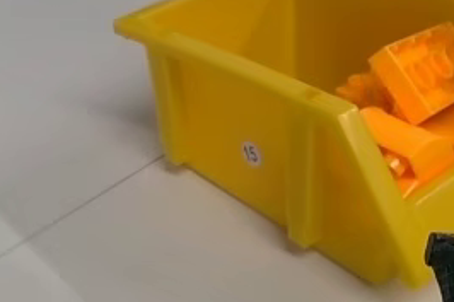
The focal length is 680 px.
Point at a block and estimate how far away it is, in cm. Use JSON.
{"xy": [427, 69], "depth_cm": 26.5}
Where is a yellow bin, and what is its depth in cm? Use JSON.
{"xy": [268, 149], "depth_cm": 27.0}
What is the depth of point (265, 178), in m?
0.282
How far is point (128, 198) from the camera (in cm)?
32.9
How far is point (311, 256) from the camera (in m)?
0.275
